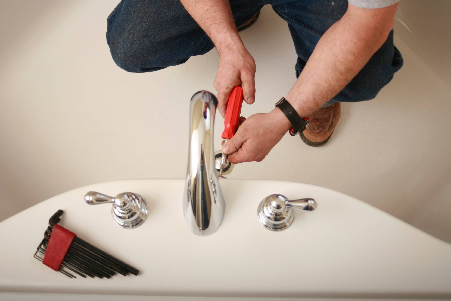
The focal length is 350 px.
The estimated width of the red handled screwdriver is 2.4 centimeters.
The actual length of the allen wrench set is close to 12.7 centimeters.
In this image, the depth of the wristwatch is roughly 59.3 centimeters.
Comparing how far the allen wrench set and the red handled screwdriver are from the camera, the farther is the red handled screwdriver.
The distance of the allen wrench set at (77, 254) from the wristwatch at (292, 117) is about 38.9 centimeters.
